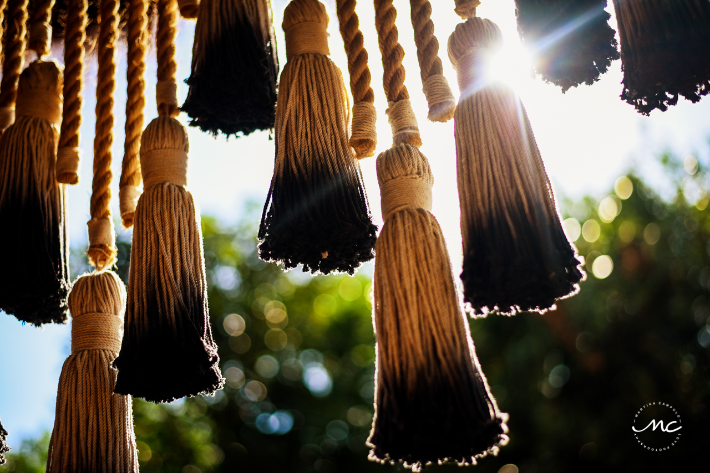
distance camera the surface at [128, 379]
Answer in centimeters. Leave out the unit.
51.4

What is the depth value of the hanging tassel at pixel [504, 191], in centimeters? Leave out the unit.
49.7

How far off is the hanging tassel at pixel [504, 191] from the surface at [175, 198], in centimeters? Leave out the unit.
18.8

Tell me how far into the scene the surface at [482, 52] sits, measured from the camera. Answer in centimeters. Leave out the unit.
51.2

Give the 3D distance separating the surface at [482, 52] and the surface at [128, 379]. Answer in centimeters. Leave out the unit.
26.7

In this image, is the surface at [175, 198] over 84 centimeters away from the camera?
no

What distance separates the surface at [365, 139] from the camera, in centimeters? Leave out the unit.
52.0

